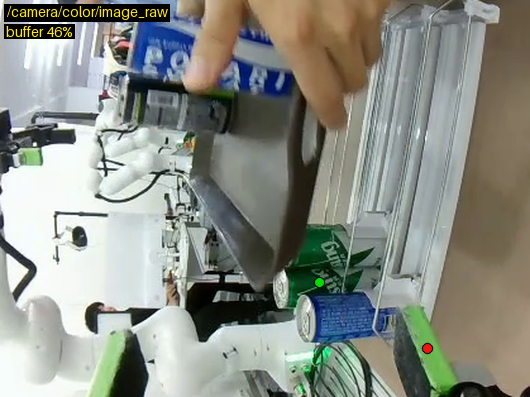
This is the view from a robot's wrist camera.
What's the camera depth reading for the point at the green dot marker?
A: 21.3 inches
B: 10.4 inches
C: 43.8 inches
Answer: A
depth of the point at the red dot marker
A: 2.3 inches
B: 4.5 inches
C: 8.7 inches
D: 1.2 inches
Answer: B
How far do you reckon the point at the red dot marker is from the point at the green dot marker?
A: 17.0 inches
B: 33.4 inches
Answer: A
